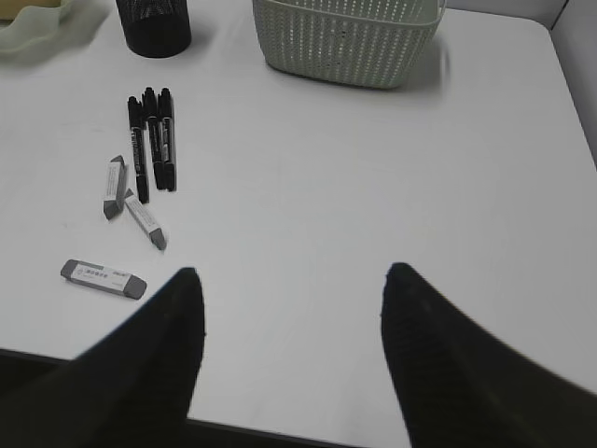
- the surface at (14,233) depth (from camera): 38.0 cm
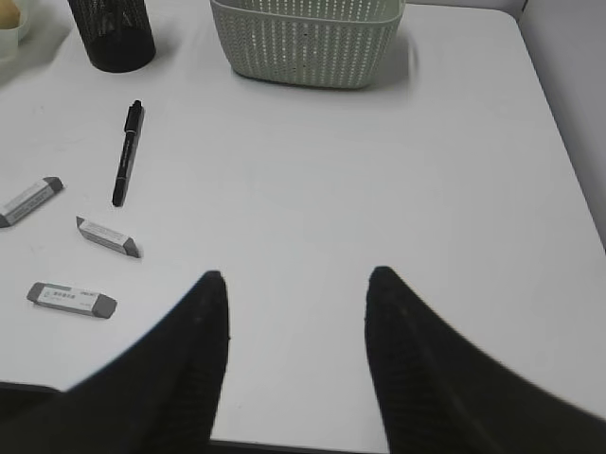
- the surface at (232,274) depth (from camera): 37.6 cm
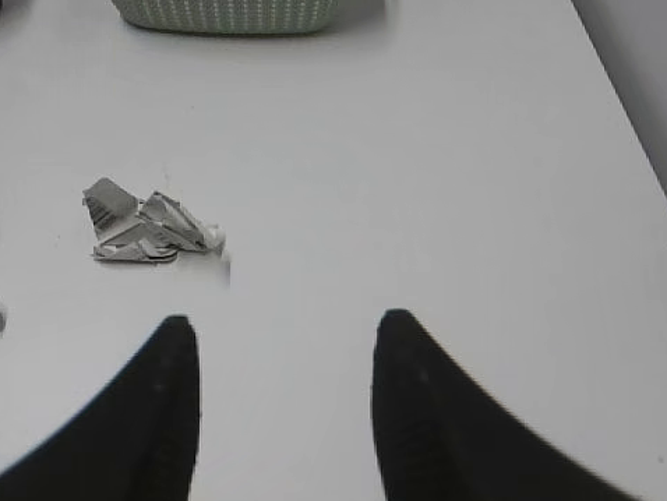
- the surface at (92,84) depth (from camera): 47.1 cm
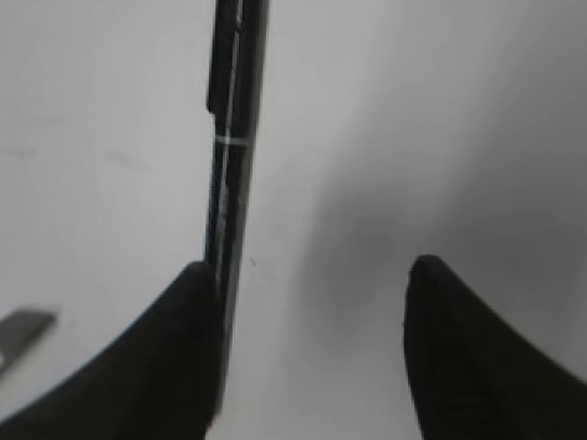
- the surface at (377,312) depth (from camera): 17.3 cm
